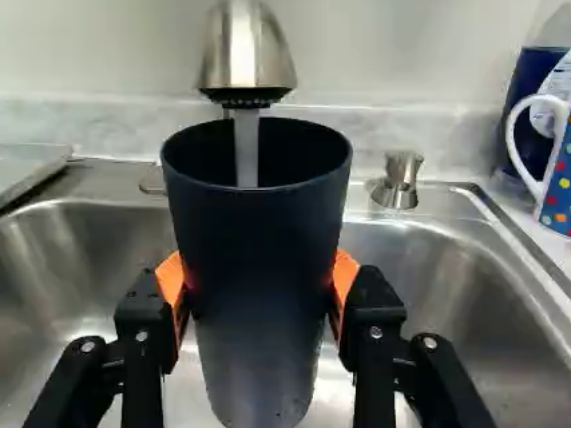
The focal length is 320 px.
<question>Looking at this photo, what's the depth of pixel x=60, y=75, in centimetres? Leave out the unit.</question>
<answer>44.2</answer>
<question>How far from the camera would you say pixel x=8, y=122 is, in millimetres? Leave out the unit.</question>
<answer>457</answer>
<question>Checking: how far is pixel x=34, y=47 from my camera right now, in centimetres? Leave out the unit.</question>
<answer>42.2</answer>
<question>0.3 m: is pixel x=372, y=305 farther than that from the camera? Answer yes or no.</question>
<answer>no</answer>
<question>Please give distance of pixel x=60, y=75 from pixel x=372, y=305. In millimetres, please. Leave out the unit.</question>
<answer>543</answer>
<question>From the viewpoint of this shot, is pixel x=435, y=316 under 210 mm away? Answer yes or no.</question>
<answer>no</answer>
